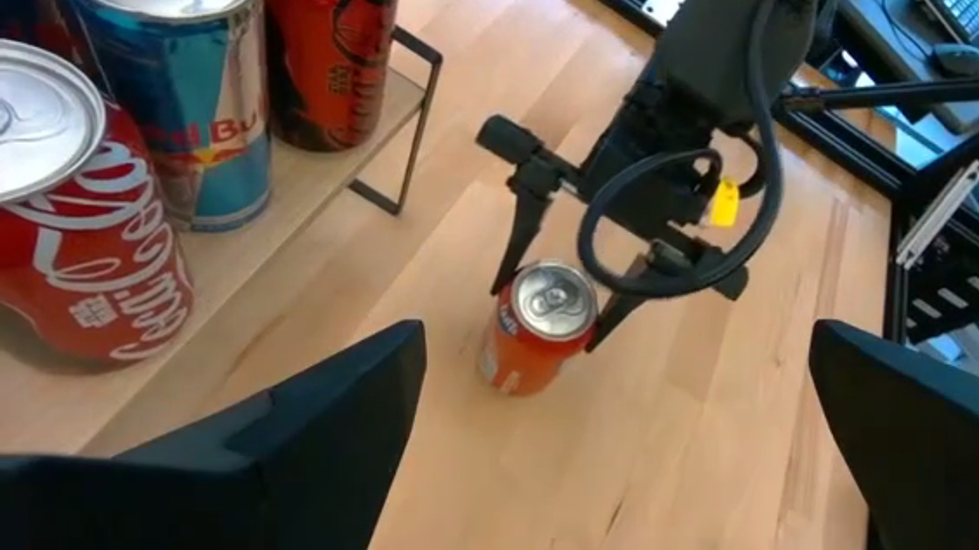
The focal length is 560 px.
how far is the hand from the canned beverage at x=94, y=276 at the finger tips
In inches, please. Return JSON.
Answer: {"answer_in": 6.4}
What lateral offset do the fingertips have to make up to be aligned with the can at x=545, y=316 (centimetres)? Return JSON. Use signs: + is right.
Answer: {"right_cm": -2.0}
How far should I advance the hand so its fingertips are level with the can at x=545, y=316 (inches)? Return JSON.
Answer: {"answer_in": 8.1}
